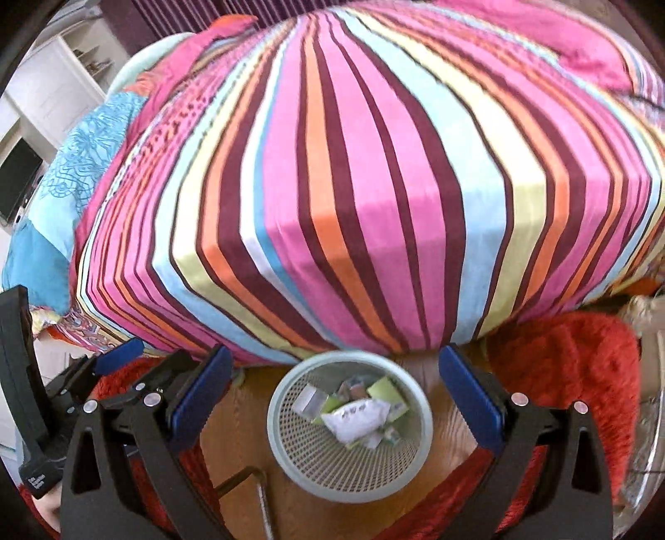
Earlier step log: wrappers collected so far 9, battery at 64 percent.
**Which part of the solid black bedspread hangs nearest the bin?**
The bedspread isn't black; it's multicoloured stripes.

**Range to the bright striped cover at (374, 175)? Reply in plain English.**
The camera sees the bright striped cover at (374, 175) at a depth of 0.155m.

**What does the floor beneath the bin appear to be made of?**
Wood, or a wood-look surface

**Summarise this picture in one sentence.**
A gripper's dark jaws with blue pads are held over a bedroom scene, with a vividly striped bed cover and a pale bin of rubbish on a wooden floor.

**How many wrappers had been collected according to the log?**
9 wrappers

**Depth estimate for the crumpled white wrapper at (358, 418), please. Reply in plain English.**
The z-distance from the camera to the crumpled white wrapper at (358, 418) is 0.380m.

